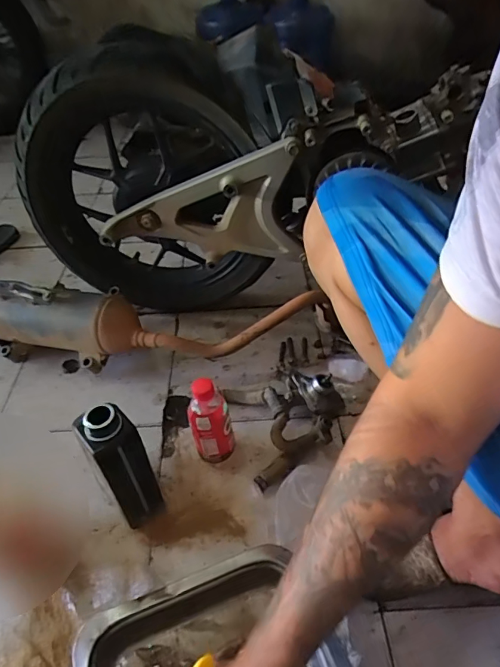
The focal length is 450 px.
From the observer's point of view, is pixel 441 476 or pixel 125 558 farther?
pixel 125 558

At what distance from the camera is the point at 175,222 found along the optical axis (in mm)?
796

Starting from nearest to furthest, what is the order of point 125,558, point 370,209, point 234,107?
point 370,209 → point 125,558 → point 234,107

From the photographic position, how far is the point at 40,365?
0.899m

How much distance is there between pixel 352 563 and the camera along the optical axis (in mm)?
333

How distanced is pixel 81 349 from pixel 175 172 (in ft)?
1.194

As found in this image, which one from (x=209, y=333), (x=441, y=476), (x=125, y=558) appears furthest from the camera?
(x=209, y=333)

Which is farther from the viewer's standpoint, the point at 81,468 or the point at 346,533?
the point at 81,468

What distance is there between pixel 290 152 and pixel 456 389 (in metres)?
0.496

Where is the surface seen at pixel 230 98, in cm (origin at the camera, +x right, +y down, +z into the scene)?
(-3.0, -36.1, 68.7)

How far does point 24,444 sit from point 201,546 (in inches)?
14.86

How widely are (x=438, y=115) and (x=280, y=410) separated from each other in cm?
51.9

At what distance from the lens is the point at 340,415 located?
776 mm

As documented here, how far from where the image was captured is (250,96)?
26.65 inches

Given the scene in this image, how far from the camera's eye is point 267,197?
733 mm

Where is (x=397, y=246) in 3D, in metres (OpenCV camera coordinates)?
(0.137, -0.081, 0.416)

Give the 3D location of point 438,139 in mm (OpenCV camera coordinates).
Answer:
(303, -313, 721)

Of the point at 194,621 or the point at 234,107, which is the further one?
the point at 234,107

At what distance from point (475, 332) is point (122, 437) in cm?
40.0

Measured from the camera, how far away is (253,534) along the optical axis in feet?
2.059

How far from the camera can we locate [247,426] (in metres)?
0.770

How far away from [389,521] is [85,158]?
75.36 inches

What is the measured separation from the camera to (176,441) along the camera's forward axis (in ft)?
2.466
